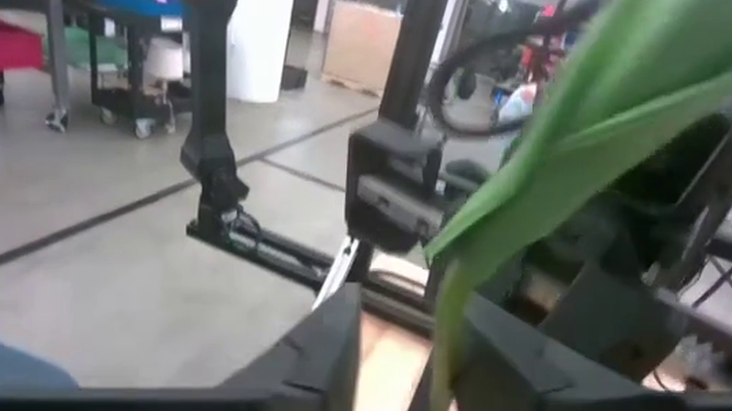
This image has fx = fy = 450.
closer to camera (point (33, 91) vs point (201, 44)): point (201, 44)
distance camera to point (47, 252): 1.86 m
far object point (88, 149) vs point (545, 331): point (88, 149)
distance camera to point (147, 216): 2.29 m
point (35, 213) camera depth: 2.08 m
